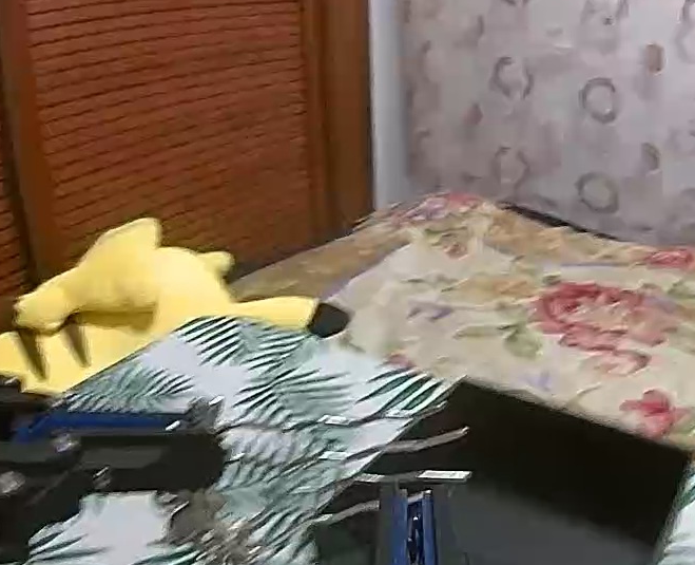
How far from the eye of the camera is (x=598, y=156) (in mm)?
2015

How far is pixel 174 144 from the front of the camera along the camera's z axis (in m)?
1.156

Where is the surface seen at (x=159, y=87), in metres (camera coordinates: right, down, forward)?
(-0.340, -0.352, 1.100)

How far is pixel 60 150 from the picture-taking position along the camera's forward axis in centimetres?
96.6

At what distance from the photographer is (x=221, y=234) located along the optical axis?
129.9 cm

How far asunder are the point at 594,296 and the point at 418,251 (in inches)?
14.72

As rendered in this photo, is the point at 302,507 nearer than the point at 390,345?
Yes

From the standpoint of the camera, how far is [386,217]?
1.558 m

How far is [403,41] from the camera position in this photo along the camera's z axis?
2.316 metres

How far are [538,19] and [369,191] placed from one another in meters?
0.956

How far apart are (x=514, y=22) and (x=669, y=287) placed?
4.040 feet

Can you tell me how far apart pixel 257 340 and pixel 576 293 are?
856 millimetres

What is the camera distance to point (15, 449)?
13.8 cm

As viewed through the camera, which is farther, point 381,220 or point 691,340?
point 381,220

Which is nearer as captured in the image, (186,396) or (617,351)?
(186,396)

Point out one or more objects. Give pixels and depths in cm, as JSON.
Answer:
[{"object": "black box", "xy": [565, 469], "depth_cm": 30.0}]

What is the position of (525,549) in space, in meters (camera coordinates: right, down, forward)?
(0.085, 0.129, 0.288)

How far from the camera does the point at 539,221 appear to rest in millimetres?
1518
